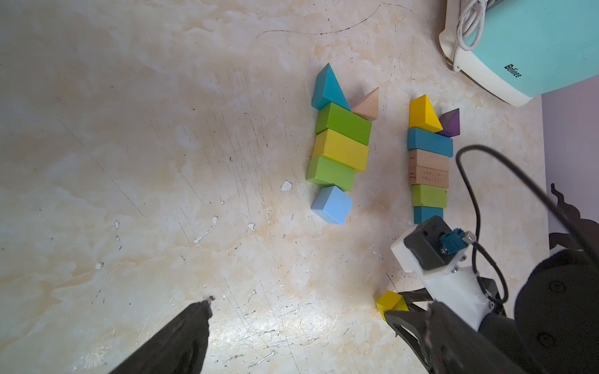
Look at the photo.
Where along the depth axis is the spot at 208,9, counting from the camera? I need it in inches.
~9.5 in.
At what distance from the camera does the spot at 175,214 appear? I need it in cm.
~21.7 cm.
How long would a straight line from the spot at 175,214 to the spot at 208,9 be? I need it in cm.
~19.3 cm.
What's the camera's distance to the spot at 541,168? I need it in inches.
~20.5 in.
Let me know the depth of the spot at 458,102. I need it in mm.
~405 mm.
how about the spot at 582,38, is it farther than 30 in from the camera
No.
